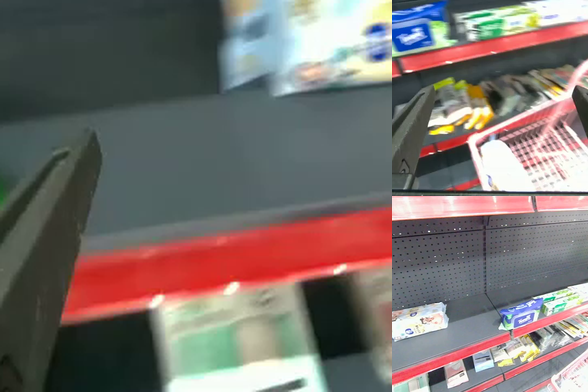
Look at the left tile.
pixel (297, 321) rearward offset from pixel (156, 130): 21.0 cm
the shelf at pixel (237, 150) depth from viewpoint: 40.6 cm
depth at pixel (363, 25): 37.0 cm
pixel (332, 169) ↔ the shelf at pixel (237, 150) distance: 7.6 cm
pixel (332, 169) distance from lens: 37.2 cm
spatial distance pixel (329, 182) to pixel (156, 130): 15.0 cm
